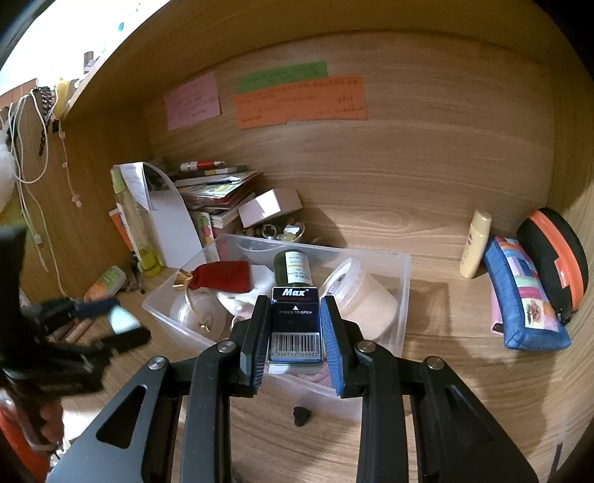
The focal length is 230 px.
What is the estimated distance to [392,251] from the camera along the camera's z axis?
350mm

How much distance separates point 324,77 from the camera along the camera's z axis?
0.25m

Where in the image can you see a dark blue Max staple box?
(295, 327)

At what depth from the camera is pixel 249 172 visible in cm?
35.8

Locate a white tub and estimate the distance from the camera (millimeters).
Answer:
[356,294], 186 millimeters

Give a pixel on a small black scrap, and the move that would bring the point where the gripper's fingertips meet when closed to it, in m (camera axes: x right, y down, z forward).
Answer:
(302,415), offset (0.007, 0.112, 0.034)

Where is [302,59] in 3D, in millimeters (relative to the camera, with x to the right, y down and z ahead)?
(13, -264, 243)

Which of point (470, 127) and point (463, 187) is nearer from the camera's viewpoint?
point (470, 127)

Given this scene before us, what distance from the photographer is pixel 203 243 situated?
34.3 cm

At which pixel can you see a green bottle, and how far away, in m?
(293, 266), 0.238 m

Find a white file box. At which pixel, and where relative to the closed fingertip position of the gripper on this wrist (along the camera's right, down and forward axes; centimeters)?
(167, 227), offset (-21.2, -7.0, 21.6)

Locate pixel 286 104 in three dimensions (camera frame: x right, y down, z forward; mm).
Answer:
(-11, -211, 293)

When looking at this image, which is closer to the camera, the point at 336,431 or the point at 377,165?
the point at 336,431

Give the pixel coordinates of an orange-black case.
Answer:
(553, 256)

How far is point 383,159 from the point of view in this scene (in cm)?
28.6

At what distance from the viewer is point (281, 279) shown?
0.771ft

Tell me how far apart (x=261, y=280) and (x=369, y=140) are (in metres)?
0.23

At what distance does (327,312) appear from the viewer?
0.10m

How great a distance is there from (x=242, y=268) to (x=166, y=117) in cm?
37.0

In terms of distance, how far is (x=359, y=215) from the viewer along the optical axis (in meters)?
0.34

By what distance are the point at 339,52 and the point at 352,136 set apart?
0.13 m

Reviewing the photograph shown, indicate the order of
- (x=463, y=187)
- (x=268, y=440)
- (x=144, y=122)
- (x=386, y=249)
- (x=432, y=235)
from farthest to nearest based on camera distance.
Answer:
(x=144, y=122), (x=386, y=249), (x=432, y=235), (x=463, y=187), (x=268, y=440)

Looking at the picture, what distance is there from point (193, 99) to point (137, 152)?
0.19 meters
